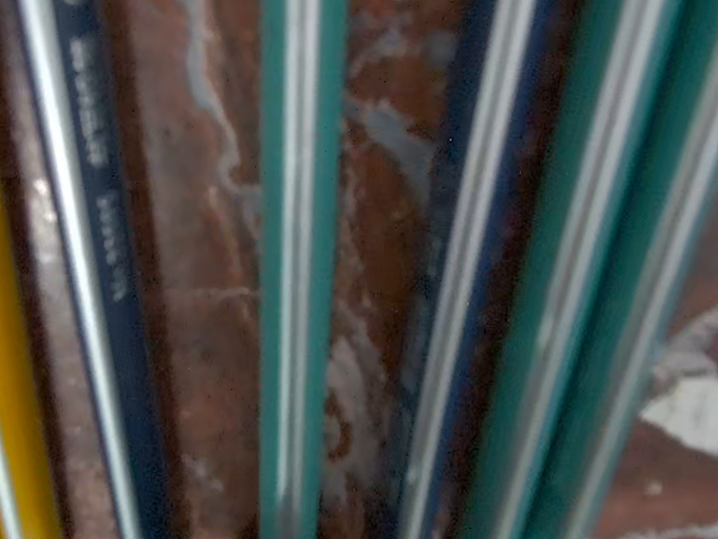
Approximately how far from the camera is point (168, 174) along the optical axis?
0.215 ft

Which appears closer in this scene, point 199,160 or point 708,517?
point 199,160

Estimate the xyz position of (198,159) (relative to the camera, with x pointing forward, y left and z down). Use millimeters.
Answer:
(65, 16, -10)

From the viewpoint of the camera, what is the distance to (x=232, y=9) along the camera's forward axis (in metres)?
0.06

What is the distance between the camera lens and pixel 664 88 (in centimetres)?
6.2

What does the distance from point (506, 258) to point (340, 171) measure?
0.02 m

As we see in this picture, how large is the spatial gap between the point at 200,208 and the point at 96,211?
0.01 m

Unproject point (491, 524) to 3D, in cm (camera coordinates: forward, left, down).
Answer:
(8.8, -1.5, 2.9)

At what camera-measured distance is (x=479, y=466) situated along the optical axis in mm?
85

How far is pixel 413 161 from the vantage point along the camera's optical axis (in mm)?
67

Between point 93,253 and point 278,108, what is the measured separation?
0.02m

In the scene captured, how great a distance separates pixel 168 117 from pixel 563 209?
3.8 centimetres

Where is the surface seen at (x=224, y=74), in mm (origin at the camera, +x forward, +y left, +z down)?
(60, 13, -17)

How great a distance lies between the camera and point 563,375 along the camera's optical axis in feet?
0.25

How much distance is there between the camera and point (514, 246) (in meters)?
0.07

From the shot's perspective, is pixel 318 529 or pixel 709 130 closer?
pixel 709 130

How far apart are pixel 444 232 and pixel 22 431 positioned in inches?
2.08

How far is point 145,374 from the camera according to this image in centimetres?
7.5

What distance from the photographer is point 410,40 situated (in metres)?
0.06
